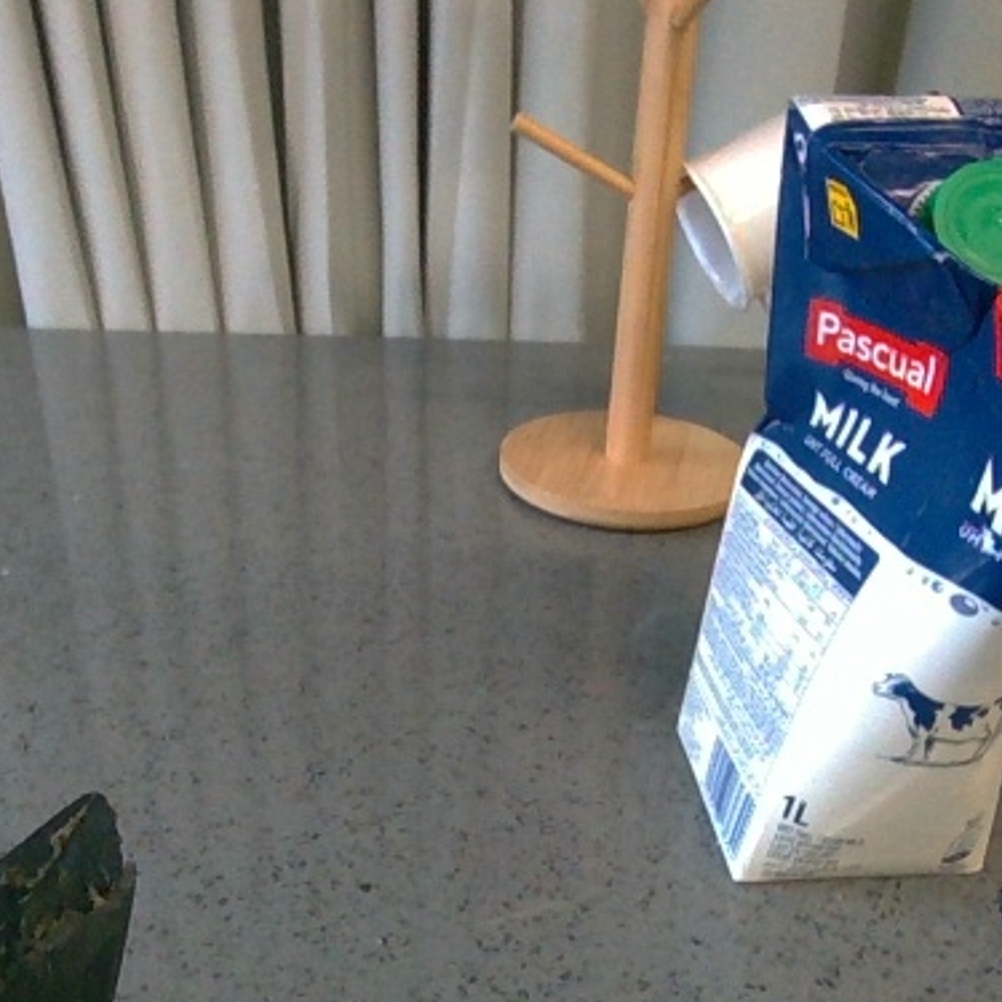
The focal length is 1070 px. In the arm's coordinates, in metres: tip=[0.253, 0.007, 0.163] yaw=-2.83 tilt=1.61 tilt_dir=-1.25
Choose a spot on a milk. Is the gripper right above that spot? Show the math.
Milk: at (896, 476)
Where the gripper would land: below the image
Error right in the image ~ 0.096 m
Error up in the image ~ 0.156 m
Image right, in the arm's axes = (cos(yaw), sin(yaw)) = (cos(-2.83), sin(-2.83)) = (-0.952, -0.307)
Image up, in the arm's axes = (-sin(yaw), cos(yaw)) = (0.307, -0.952)
Move = error right * image right + error up * image up = 0.096 * (-0.952, -0.307) + 0.156 * (0.307, -0.952) = (-0.044, -0.178) m
Goal = tip + move = (0.253, 0.007) + (-0.044, -0.178) = (0.209, -0.171) m
Distance to move = sqrt((-0.044)**2 + (-0.178)**2) = 0.183 m
Lined up (within 0.02 m)? 0.183 >= 0.02, so no
